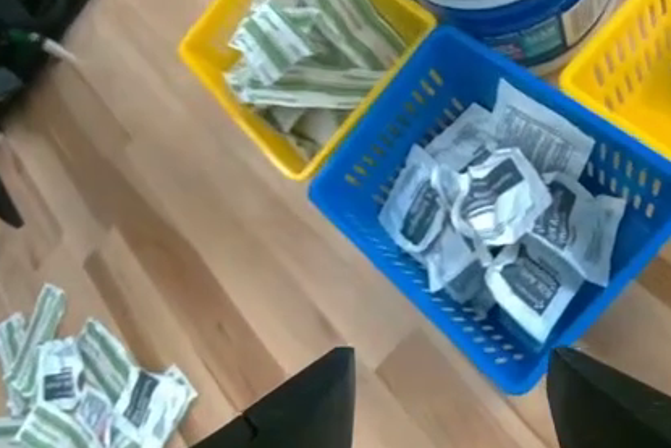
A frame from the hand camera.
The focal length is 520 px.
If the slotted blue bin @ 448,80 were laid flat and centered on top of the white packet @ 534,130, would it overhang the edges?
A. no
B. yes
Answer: B. yes
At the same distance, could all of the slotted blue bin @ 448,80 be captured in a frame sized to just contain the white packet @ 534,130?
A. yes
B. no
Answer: B. no
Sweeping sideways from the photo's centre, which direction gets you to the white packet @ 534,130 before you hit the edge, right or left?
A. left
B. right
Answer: B. right
